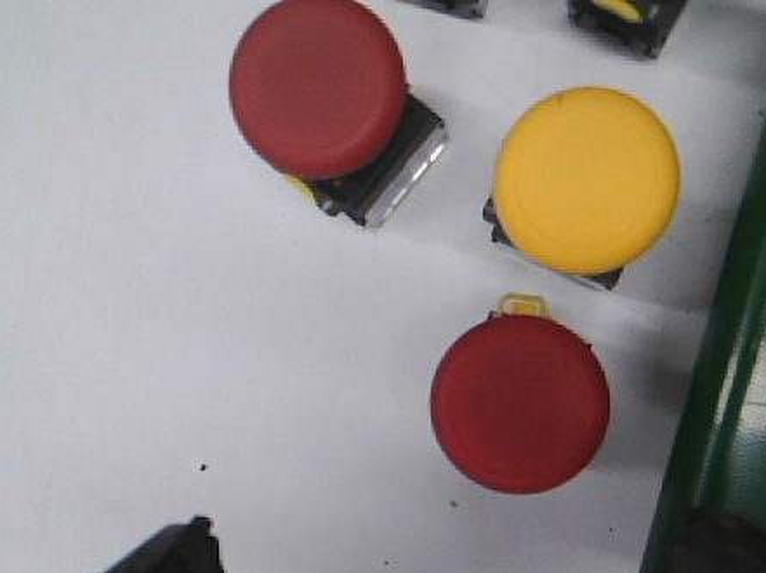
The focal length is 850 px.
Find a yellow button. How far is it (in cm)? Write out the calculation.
Position in the image: (584, 179)
Opposite edges: (547, 268), (627, 94)
Apparent size = sqrt((627 - 547)**2 + (268 - 94)**2) = 192 px
True size ~ 3.9 cm
Depth = focal length * true size / apparent size = 850 * 3.9 / 192 = 17.3 cm
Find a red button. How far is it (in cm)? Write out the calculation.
Position in the image: (520, 400)
Opposite edges: (456, 340), (584, 468)
Apparent size = sqrt((584 - 456)**2 + (468 - 340)**2) = 181 px
True size ~ 3.8 cm
Depth = focal length * true size / apparent size = 850 * 3.8 / 181 = 17.8 cm
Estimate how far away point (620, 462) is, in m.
0.254
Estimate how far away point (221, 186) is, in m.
0.263
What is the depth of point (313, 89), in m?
0.182
